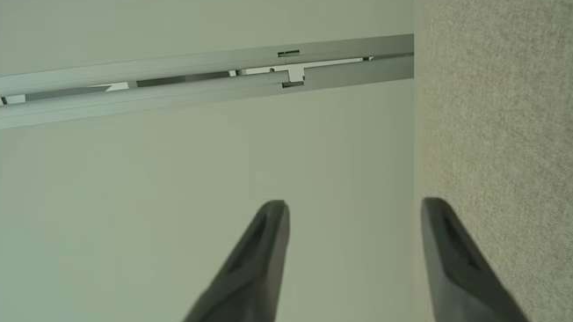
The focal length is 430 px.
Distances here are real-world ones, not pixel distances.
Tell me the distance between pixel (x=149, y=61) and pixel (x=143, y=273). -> 34.8 centimeters
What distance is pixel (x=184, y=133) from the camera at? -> 64.8 centimeters
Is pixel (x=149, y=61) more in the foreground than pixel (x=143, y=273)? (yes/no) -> yes
